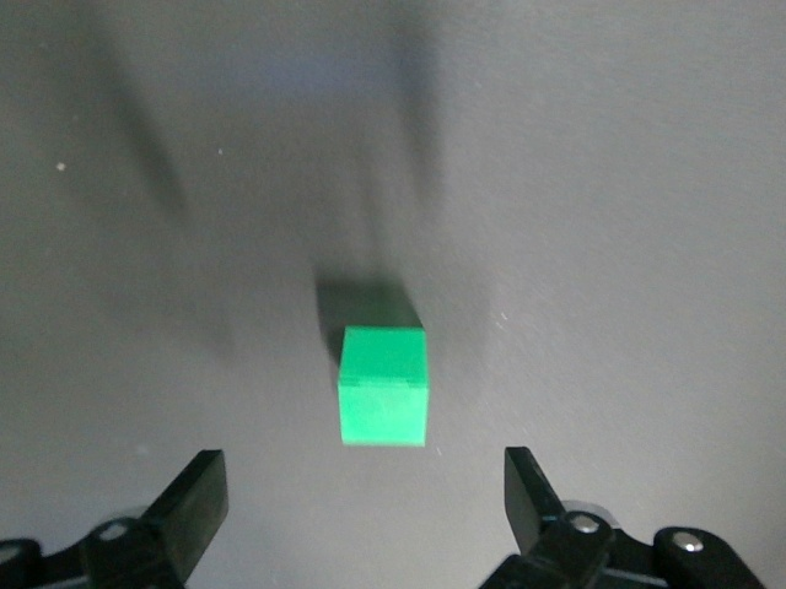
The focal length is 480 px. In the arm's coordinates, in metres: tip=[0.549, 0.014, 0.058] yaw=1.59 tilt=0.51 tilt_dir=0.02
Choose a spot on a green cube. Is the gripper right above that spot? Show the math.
Green cube: at (382, 387)
Going straight down, the gripper lands at: (370, 414)
Offset right in the picture ≈ 0.005 m
Offset up in the picture ≈ 0.013 m
Picture right, in the arm's axes = (cos(yaw), sin(yaw)) = (cos(1.59), sin(1.59)) = (-0.019, 1.000)
Picture up, in the arm's axes = (-sin(yaw), cos(yaw)) = (-1.000, -0.019)
Move = offset right × picture right + offset up × picture up = 0.005 × (-0.019, 1.000) + 0.013 × (-1.000, -0.019) = (-0.013, 0.005) m
Goal = tip + move = (0.549, 0.014) + (-0.013, 0.005) = (0.536, 0.019) m
Length of the move = √((-0.013)² + 0.005²) = 0.014 m
Lined up (within 0.02 m)? 0.014 < 0.02, so yes
